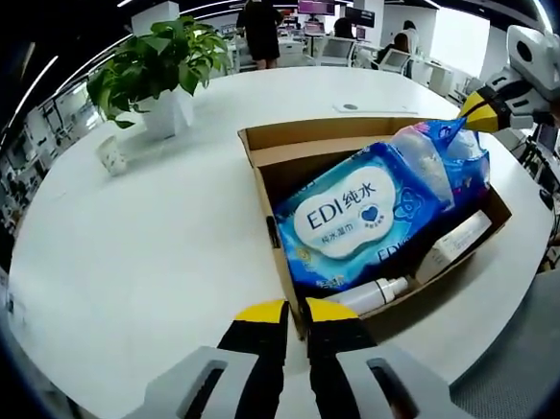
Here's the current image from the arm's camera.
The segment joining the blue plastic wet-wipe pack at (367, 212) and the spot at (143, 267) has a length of 290 millimeters.
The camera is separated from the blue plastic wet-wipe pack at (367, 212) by 180 millimeters.
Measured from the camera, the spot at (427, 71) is 2969 millimeters away.
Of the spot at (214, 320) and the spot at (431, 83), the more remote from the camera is the spot at (431, 83).
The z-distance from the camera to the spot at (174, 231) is 264 millimeters.
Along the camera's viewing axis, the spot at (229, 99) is 575 millimeters out.
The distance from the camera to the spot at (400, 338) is 154 millimeters.
